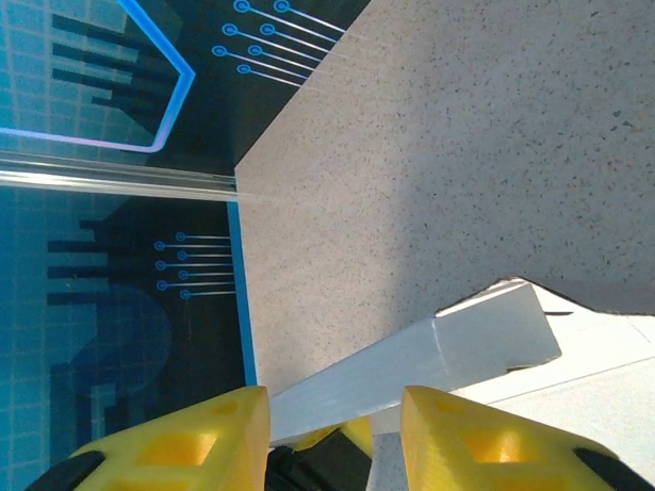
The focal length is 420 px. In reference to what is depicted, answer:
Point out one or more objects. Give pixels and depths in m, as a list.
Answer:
- raised white panel (455,349): 0.136 m

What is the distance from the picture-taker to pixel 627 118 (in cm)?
25.3

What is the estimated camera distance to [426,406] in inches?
3.03

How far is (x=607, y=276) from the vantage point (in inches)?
10.23

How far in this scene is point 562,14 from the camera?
287mm

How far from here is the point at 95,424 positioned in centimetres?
62.4

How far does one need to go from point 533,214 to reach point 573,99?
0.081 m

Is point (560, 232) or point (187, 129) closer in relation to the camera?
point (560, 232)

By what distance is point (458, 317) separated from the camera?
136 millimetres

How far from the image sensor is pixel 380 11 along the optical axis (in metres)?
0.448

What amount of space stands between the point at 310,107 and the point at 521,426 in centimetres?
54.6

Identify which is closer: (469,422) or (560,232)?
(469,422)

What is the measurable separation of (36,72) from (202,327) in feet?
1.496

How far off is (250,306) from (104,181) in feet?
1.070

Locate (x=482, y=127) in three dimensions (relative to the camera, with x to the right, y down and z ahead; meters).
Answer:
(0.127, -0.096, 0.339)

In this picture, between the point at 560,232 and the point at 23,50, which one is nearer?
the point at 560,232

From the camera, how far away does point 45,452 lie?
58.2 cm

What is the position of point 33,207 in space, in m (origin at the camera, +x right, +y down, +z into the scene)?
(-0.471, -0.061, 0.663)
